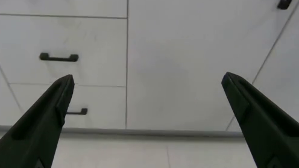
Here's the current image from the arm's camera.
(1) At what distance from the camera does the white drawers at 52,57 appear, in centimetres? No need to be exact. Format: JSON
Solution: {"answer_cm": 50}
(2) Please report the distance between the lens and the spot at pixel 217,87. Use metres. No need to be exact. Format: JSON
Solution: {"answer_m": 0.62}
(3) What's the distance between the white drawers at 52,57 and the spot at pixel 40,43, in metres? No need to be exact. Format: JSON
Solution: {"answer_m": 0.05}
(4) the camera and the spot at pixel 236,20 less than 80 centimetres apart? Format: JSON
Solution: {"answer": true}
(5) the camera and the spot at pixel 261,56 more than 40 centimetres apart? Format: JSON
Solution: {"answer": true}
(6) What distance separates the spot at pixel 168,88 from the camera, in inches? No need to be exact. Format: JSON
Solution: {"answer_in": 24}
